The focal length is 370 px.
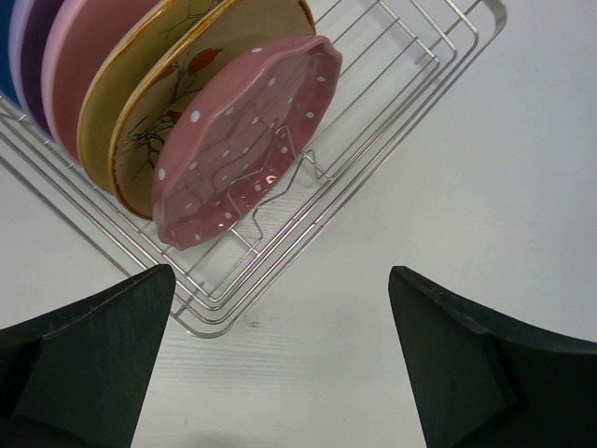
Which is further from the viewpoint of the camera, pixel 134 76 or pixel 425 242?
pixel 425 242

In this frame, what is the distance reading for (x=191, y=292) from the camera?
0.34 m

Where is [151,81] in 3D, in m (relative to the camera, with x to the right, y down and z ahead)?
(-0.074, -0.076, 0.186)

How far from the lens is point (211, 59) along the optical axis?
231 millimetres

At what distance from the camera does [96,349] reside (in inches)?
3.65

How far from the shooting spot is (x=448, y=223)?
0.42m

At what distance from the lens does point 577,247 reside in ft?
1.48

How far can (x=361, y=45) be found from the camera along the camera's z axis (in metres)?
0.42

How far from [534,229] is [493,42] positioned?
0.782 feet

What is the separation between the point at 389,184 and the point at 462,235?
10.7 cm

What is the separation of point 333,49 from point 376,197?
0.19m

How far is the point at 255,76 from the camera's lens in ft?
0.63

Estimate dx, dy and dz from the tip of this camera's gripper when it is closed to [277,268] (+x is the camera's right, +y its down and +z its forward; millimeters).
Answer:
(-13, 24, 239)

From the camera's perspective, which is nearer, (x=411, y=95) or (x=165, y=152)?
(x=165, y=152)

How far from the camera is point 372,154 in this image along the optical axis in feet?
1.36

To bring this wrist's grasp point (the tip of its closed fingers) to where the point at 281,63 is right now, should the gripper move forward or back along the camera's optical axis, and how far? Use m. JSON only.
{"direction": "forward", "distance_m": 0.054}

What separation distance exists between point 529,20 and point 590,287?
1.146ft

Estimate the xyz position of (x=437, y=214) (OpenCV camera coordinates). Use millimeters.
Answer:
(167, -18, 423)

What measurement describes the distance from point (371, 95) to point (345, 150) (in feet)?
0.24

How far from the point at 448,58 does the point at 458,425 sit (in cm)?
46.0

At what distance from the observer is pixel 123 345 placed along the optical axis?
10.7 cm

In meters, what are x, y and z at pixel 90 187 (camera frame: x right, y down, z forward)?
(-0.201, -0.042, 0.356)

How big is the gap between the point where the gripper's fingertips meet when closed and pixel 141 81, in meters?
0.13

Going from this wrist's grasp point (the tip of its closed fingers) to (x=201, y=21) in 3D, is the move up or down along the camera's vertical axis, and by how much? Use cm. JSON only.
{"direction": "up", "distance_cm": 12.4}

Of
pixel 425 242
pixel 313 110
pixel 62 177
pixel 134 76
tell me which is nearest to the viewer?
pixel 134 76

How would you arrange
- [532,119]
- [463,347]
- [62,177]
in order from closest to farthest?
[463,347] < [62,177] < [532,119]

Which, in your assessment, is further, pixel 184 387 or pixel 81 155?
pixel 184 387
